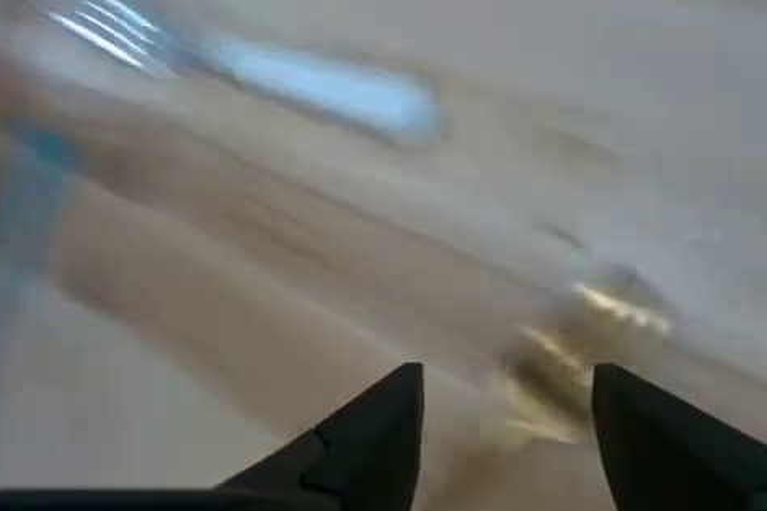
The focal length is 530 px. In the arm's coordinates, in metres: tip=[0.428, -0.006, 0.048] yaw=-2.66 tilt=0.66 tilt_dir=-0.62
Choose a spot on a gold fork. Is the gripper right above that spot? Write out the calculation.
Gold fork: at (586, 342)
Spot straight below the gripper: (550, 393)
Error right in the image ~ 0.010 m
Error up in the image ~ 0.015 m
Image right, in the arm's axes = (cos(yaw), sin(yaw)) = (cos(-2.66), sin(-2.66)) = (-0.886, -0.463)
Image up, in the arm's axes = (-sin(yaw), cos(yaw)) = (0.463, -0.886)
Move = error right * image right + error up * image up = 0.010 * (-0.886, -0.463) + 0.015 * (0.463, -0.886) = (-0.002, -0.018) m
Goal = tip + move = (0.428, -0.006) + (-0.002, -0.018) = (0.426, -0.024) m
Length of the move = sqrt((-0.002)**2 + (-0.018)**2) = 0.018 m
Lined up (within 0.02 m)? 0.018 < 0.02, so yes
